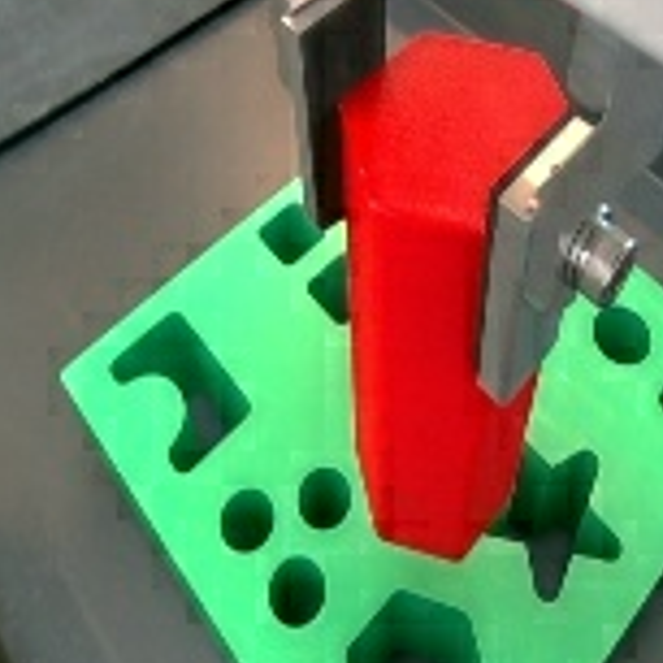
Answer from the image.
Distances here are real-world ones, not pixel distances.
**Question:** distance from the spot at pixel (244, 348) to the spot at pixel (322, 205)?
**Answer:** 17.0 centimeters

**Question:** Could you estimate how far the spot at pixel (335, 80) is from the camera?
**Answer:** 14.1 centimeters

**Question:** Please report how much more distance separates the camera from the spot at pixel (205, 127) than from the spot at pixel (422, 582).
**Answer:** 22.2 centimeters

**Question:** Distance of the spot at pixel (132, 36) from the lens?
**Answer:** 50.9 centimeters

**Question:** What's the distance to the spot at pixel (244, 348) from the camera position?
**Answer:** 31.5 centimeters

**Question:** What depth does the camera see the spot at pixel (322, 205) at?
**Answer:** 15.1 centimeters

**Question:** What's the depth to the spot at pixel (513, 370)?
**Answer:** 13.1 centimeters

